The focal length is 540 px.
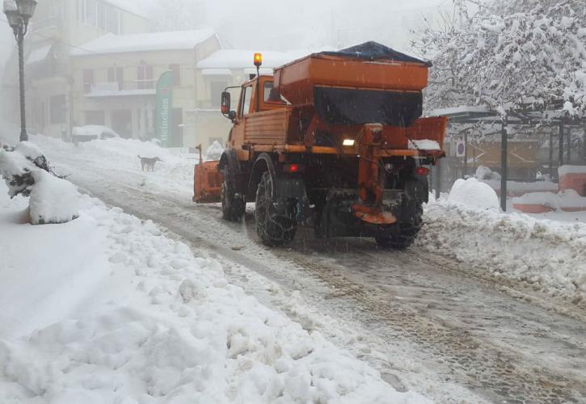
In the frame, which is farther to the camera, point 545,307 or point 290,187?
point 290,187

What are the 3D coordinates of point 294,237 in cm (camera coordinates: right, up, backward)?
(3, -59, -886)

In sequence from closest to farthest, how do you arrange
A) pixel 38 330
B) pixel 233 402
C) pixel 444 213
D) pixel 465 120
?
pixel 233 402
pixel 38 330
pixel 444 213
pixel 465 120

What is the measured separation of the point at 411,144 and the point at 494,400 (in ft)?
16.4

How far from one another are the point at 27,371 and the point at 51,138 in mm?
38452

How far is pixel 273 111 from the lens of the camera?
7.78 m

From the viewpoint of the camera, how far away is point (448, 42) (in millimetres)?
16047

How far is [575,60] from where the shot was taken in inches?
484

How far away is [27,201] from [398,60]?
19.8 ft

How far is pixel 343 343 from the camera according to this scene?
161 inches

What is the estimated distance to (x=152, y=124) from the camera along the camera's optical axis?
45.3m

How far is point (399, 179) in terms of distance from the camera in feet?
25.7

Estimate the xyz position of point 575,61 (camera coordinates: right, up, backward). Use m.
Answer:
(6.41, 3.20, -12.34)

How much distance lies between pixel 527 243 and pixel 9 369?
613cm

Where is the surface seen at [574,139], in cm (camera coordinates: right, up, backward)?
(1143, 255, -2212)

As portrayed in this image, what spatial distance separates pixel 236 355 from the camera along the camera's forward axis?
3.50m

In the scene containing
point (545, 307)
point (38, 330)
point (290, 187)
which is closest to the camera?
point (38, 330)

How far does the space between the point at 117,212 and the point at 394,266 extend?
15.1 ft

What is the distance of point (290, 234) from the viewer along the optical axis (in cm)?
777

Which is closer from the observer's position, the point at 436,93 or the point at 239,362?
the point at 239,362

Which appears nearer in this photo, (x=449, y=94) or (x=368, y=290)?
(x=368, y=290)

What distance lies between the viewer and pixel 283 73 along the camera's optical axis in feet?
27.3

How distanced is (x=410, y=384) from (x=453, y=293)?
95.7 inches
